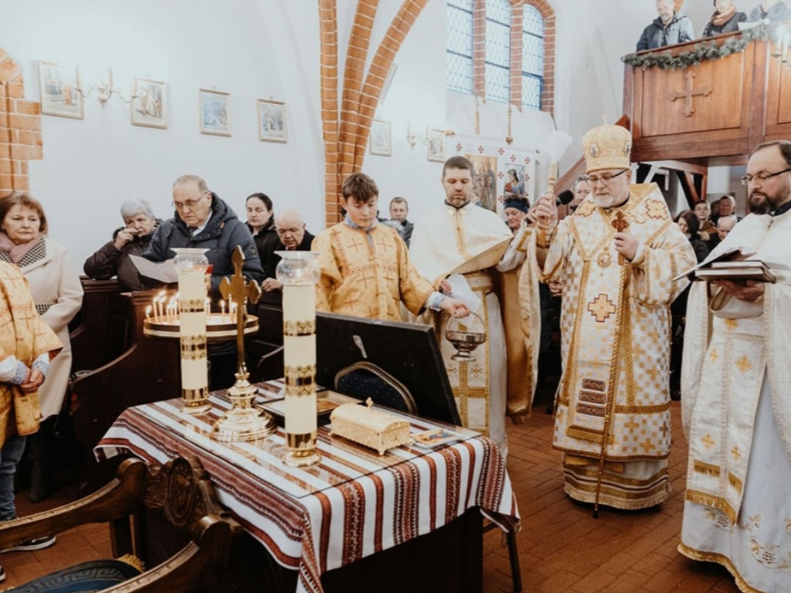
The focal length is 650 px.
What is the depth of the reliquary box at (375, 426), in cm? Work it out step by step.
Edge pixels: (333, 409), (408, 443)
True span ≈ 24.8 cm
Span in pixels = √((408 - 333)² + (443 - 409)²) = 82 px
Distance = focal length × true span / span in pixels = 650 × 24.8 / 82 = 196.6 cm
